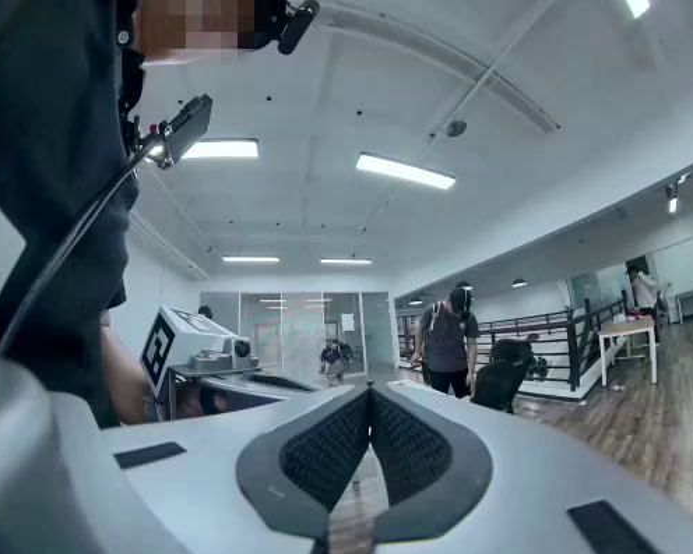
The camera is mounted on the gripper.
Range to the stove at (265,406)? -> There isn't a stove in this view.
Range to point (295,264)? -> 5.72 metres.
